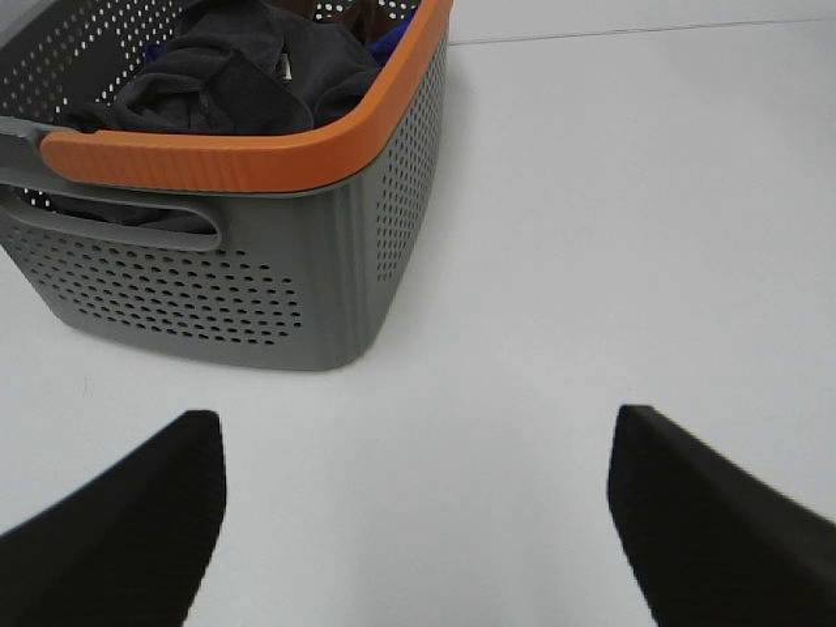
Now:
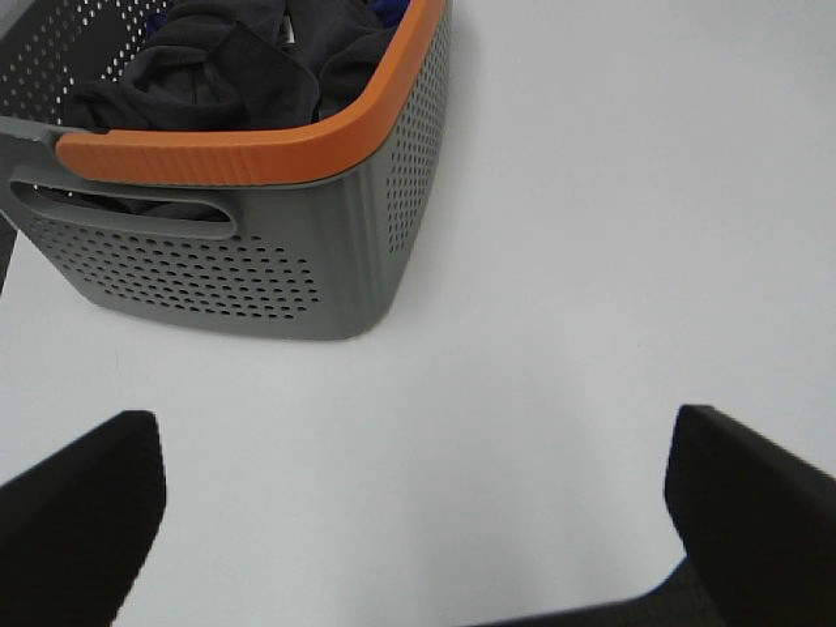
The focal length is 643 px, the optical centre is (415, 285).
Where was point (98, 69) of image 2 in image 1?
[93, 93]
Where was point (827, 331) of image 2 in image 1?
[818, 379]
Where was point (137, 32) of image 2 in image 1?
[135, 61]
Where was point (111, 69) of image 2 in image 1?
[106, 94]
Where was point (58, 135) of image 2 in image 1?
[44, 133]
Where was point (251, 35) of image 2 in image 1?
[248, 65]
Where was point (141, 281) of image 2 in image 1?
[118, 299]
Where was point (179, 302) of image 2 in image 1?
[156, 323]
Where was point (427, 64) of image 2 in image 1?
[422, 96]
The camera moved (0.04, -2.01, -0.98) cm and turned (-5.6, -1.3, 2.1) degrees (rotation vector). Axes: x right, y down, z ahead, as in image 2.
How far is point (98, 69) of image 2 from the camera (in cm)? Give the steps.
Same point in image 1: (93, 93)
Lens distortion: small
Without the rotation = (93, 93) rotated by (5.6, 1.3, -2.1) degrees = (92, 37)
Disparity in y = 37 − 69 = -32 px
Pixels from centre = 37 − 285 = -248 px
Depth = (focal length × move down − pixels from centre × move ahead) / disparity = (643 × (-2.01) − (-248) × (-0.98)) / (-32) = (-1292.43 − 243.04) / (-32) = -1535.47 / (-32) = 48.0 cm
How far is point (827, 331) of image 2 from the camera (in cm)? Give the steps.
Same point in image 1: (818, 379)
Lens distortion: small
Without the rotation = (818, 379) rotated by (5.6, 1.3, -2.1) degrees = (837, 301)
Disparity in y = 301 − 331 = -30 px
Pixels from centre = 301 − 285 = 16 px
Depth = (focal length × move down − pixels from centre × move ahead) / disparity = (643 × (-2.01) − 16 × (-0.98)) / (-30) = (-1292.43 − (-15.68)) / (-30) = -1276.75 / (-30) = 42.6 cm
